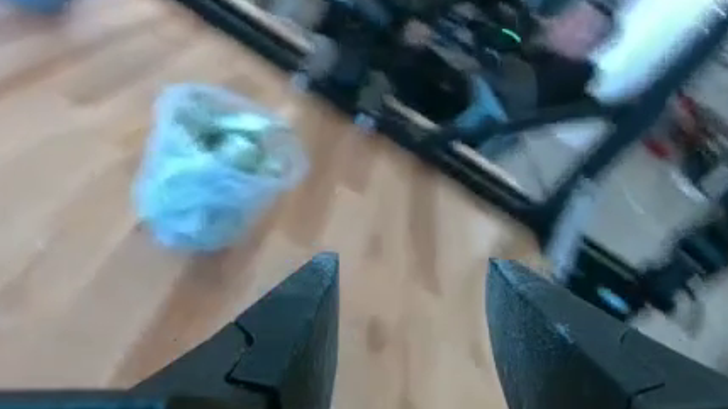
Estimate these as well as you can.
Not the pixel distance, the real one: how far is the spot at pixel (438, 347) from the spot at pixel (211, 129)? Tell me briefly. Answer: My estimate is 257 mm.
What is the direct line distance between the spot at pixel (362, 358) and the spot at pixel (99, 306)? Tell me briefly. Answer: It's about 182 mm.
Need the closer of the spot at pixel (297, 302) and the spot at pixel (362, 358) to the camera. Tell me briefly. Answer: Should be the spot at pixel (297, 302).
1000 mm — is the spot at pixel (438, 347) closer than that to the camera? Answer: Yes.
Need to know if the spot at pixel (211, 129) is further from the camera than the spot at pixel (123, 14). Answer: No.
